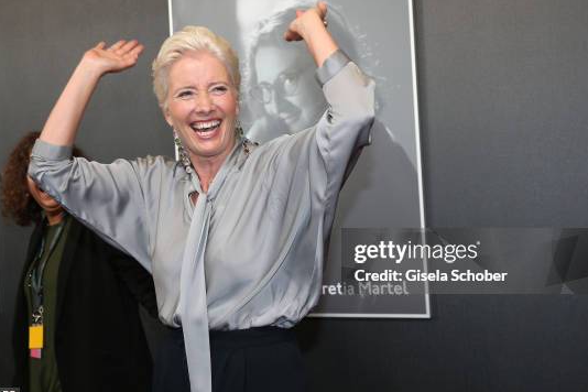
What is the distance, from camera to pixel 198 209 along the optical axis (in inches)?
61.1

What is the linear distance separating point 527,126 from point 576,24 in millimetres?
398

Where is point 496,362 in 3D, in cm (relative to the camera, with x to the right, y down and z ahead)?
(76, 63, 250)

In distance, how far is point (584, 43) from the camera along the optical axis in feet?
7.85

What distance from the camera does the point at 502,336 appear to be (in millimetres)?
2493

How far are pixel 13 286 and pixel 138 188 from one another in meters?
1.76

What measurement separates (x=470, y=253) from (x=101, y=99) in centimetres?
175

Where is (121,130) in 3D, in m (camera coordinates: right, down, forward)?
(-0.78, -0.30, 2.97)

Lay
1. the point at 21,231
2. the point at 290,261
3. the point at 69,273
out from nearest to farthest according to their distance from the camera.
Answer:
the point at 290,261
the point at 69,273
the point at 21,231

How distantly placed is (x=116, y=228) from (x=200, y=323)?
15.9 inches

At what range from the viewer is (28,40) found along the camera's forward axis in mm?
3128

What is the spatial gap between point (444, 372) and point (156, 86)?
1.61m

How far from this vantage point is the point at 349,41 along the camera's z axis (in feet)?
8.50

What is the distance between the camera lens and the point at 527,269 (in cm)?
244

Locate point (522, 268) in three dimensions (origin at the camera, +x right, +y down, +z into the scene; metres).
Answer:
(0.84, 0.26, 2.45)

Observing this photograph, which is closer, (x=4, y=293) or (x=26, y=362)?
(x=26, y=362)

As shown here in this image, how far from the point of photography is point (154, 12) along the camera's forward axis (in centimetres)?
293

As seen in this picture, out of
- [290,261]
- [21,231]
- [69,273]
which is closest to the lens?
[290,261]

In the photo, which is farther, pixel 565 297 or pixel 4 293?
pixel 4 293

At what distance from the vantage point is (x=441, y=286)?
2.54m

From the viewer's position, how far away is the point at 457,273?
2.53 m

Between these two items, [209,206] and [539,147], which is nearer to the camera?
[209,206]

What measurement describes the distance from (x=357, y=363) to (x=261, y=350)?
1.24 m
